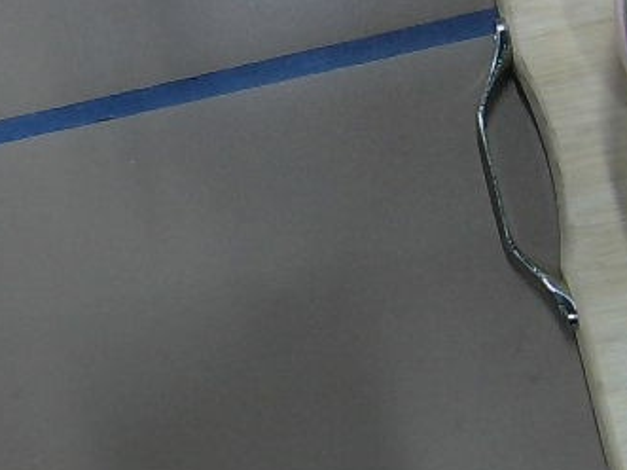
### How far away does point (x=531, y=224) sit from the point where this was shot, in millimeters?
Somewhere near 345 mm.

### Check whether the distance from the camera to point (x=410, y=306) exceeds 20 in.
no

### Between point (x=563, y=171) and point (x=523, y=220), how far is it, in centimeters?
About 2.6 cm, straight-line.

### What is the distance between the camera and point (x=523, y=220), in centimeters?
The camera is 34.5 cm from point (x=523, y=220).

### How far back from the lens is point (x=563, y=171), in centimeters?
The depth is 33.0 cm.

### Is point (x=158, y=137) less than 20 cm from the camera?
no

